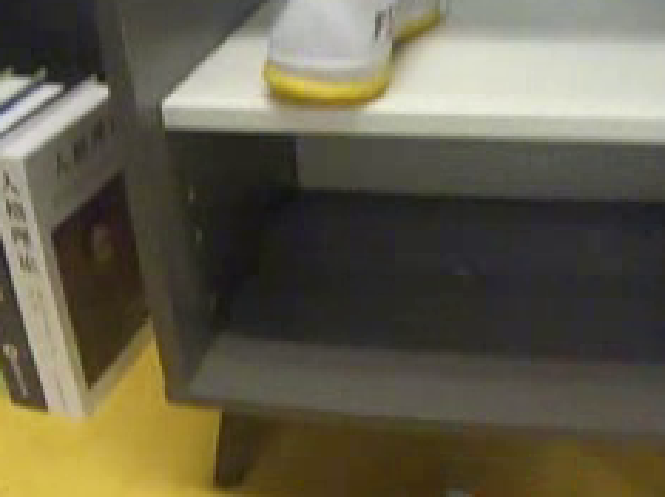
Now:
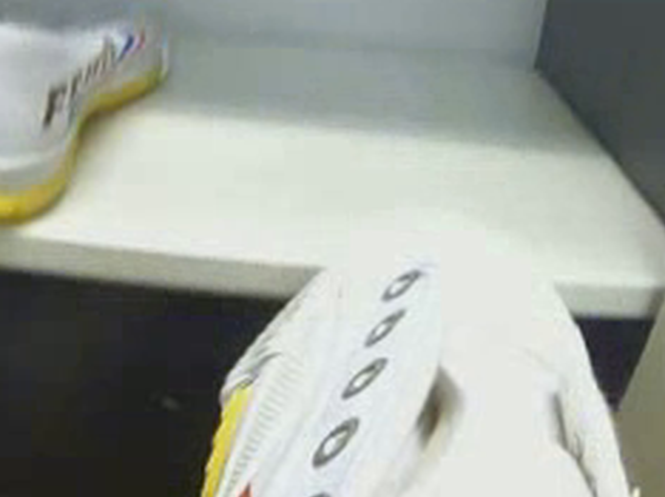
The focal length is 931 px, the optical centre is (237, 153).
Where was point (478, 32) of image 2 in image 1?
out of view
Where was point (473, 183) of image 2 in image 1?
out of view
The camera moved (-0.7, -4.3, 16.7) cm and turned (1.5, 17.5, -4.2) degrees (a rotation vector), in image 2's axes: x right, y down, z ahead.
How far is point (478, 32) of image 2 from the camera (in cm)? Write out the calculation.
Match in image 1: out of view, so can't triangulate
Depth by eye ≈ 53.0 cm
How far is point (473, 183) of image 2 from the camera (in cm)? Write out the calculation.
Match in image 1: out of view, so can't triangulate
Depth by eye ≈ 36.8 cm
